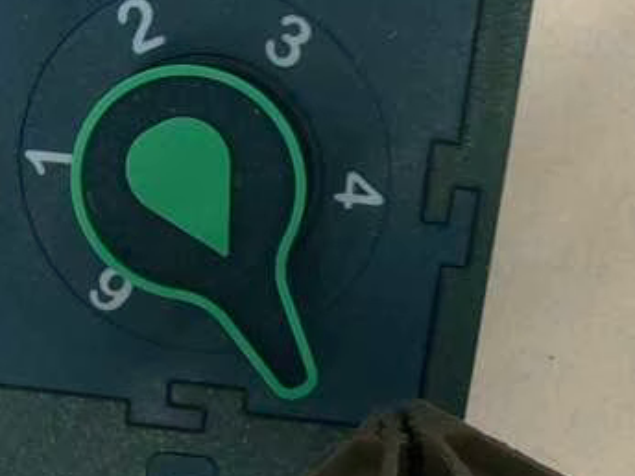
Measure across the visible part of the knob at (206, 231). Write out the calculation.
Actual span ~ 3.8 cm
Endpoints: (85, 236), (301, 228)
Span in the image = sqrt((301 - 85)**2 + (236 - 228)**2) = 216 px
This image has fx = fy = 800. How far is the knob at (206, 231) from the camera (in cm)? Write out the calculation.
Distance from the camera = focal length * actual span / span in the image = 800 * 3.8 / 216 = 14.1 cm
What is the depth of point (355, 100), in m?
0.158
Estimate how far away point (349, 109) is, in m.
0.158
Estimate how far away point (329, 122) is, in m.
0.158
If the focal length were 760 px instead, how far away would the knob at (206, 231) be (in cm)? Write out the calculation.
Distance from the camera = focal length * actual span / span in the image = 760 * 3.8 / 216 = 13.4 cm
